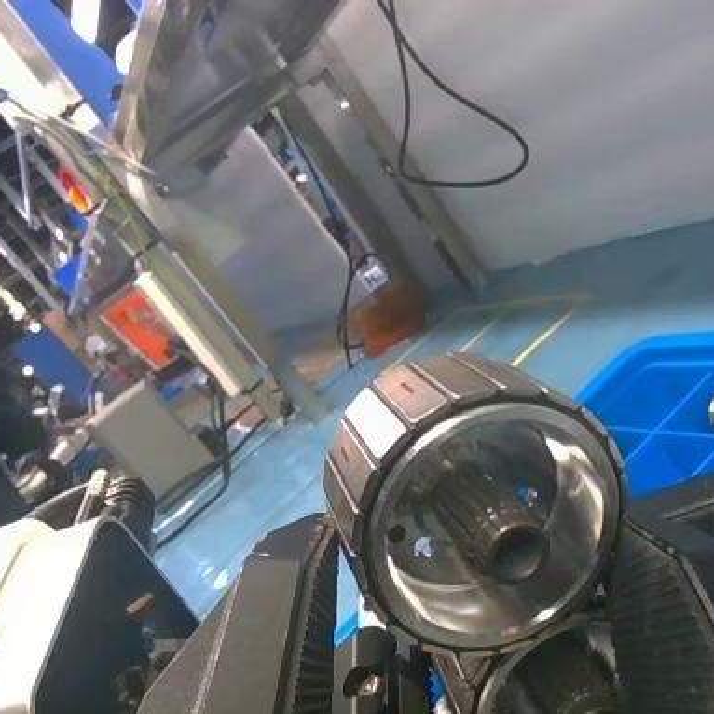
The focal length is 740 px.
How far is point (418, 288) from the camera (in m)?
1.108
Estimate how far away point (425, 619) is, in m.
0.092
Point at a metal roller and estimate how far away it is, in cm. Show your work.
Position in the image: (474, 485)
Opposite edges: (336, 433), (598, 578)
Span in the image = sqrt((598 - 336)^2 + (578 - 433)^2) = 299 px
Actual span: about 3.8 cm
Depth = focal length * actual span / span in the image = 740 * 3.8 / 299 = 9.4 cm
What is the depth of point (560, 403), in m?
0.086
